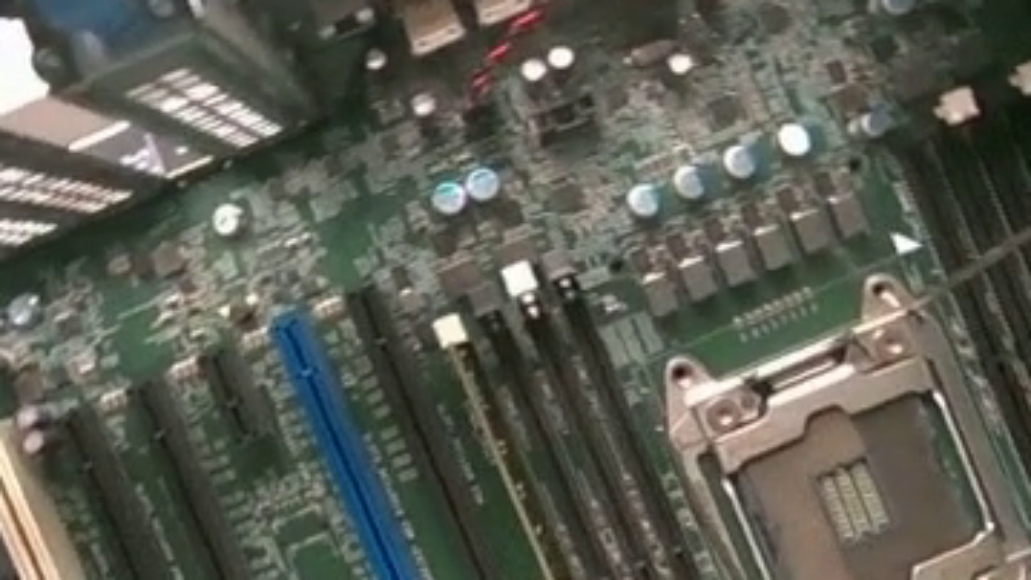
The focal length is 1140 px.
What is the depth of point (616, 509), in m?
0.291
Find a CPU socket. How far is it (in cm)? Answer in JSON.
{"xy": [845, 472], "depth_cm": 29.3}
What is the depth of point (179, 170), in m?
0.279
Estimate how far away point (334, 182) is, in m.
0.294
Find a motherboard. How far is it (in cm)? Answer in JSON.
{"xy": [705, 328], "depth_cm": 29.4}
